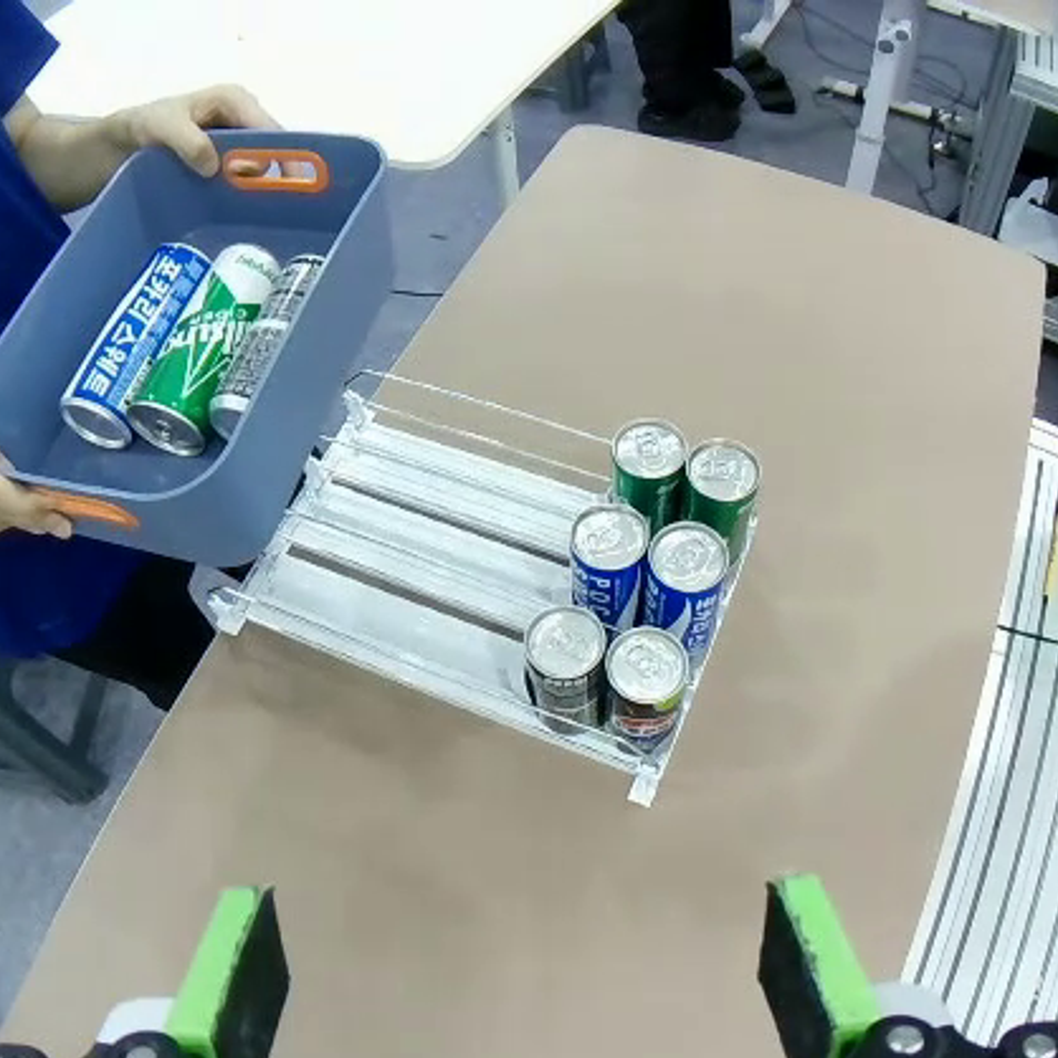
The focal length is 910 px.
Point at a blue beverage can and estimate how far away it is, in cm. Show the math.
Pixel: (608, 532)
Edges: (609, 504), (609, 626)
Size in the image = 626 - 504 = 122 px
Real size: about 8.6 cm
Distance from the camera = focal length * real size / size in the image = 910 * 8.6 / 122 = 64.1 cm
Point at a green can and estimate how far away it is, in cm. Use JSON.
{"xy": [170, 416], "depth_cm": 52.3}
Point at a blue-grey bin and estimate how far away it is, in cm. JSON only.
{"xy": [208, 507], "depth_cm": 47.4}
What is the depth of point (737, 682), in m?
0.684
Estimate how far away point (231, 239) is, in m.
0.622
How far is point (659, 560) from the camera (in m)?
0.570
